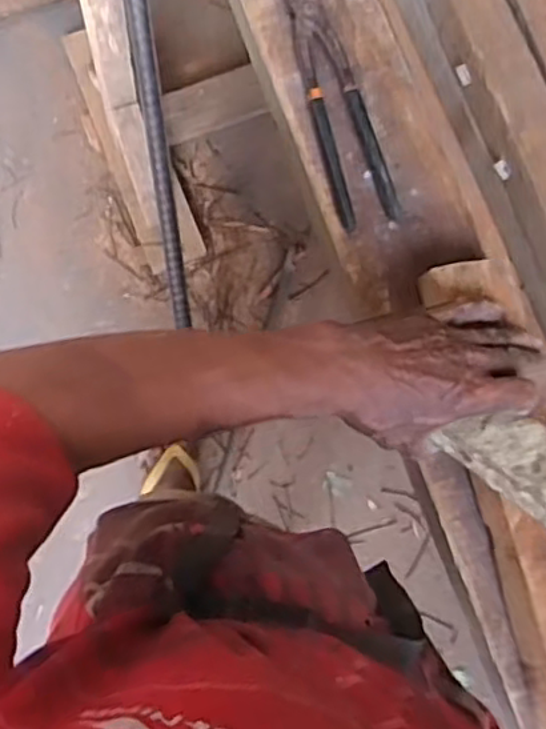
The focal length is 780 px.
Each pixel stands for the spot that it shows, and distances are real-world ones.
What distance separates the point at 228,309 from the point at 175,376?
3.473ft

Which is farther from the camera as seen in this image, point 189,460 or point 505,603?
point 189,460

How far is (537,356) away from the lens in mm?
566

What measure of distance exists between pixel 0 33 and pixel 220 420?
139.1 cm

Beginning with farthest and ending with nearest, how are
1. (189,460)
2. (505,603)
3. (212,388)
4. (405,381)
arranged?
(189,460) > (505,603) > (405,381) > (212,388)

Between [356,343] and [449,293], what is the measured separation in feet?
0.42

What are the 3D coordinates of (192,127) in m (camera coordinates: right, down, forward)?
(-0.153, -0.452, 1.432)

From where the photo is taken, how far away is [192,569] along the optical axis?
53.3 centimetres

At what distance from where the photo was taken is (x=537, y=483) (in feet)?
1.69

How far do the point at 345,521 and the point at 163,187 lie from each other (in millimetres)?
683

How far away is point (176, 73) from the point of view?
1573 millimetres

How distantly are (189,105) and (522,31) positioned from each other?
91.3 cm

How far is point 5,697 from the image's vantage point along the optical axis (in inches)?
9.16

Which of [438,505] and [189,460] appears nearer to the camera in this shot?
[438,505]

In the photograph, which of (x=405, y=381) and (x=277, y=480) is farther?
(x=277, y=480)

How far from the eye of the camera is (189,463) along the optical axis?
140.6 cm

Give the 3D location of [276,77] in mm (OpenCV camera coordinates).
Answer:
(3, -245, 643)

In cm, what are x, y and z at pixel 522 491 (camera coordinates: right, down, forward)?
(15.8, 7.9, 51.7)

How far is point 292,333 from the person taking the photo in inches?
18.76

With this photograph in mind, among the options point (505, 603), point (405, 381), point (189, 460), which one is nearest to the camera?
point (405, 381)

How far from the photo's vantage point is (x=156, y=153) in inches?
41.60

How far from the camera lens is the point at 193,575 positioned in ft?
1.72

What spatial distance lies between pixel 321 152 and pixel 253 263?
0.87 meters
